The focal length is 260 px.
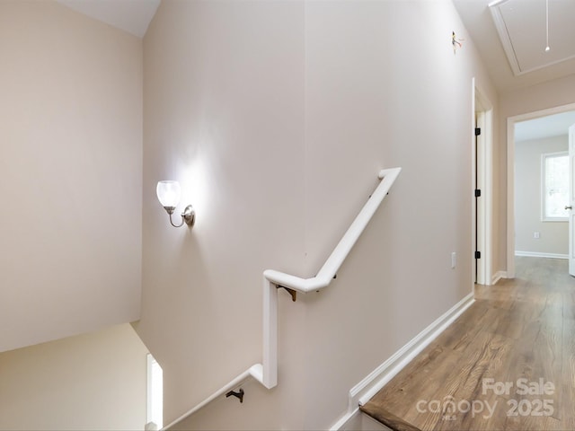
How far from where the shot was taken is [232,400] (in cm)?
138

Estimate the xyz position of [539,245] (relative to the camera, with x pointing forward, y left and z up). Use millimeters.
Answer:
(5500, -5307, -634)

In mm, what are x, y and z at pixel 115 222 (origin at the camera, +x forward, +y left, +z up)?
(2426, 1598, -63)

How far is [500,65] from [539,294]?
2.53 metres

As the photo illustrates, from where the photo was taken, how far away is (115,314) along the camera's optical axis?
244cm

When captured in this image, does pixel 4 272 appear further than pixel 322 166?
Yes

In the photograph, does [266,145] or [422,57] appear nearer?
[266,145]

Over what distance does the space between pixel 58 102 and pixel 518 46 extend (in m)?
4.30

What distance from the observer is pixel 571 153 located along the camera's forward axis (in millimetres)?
3371

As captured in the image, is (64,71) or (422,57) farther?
(64,71)

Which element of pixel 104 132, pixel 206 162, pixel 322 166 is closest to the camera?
pixel 322 166

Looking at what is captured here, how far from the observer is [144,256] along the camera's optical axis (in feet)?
8.29

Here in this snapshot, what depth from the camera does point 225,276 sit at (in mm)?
1416

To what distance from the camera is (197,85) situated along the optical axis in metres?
1.69

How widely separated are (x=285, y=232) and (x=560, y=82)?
417 centimetres

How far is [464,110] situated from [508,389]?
2152mm

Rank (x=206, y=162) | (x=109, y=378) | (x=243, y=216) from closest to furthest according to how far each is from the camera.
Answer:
(x=243, y=216) → (x=206, y=162) → (x=109, y=378)

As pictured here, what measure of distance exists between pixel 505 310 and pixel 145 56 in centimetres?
401

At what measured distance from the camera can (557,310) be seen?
7.15ft

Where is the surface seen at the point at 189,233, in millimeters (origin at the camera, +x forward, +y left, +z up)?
(1786, 673, -126)

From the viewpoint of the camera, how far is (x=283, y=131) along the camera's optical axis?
1.06 meters

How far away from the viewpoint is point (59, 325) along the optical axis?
7.24 feet

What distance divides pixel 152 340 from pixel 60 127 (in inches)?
77.6
